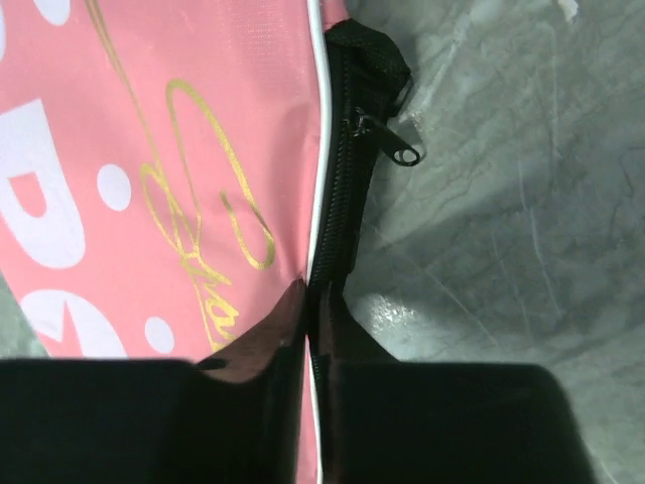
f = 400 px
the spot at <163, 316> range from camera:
189mm
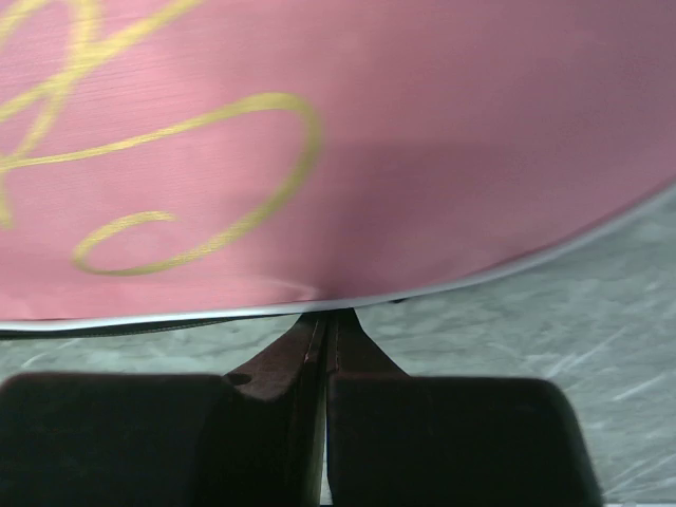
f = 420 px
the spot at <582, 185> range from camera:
88mm
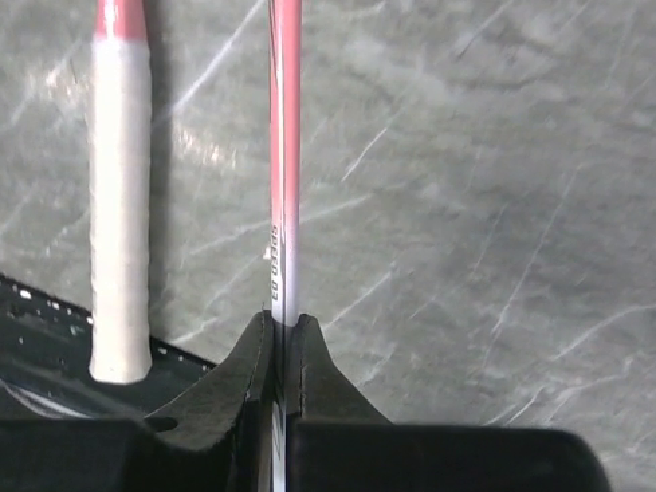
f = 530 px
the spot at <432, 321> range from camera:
265mm
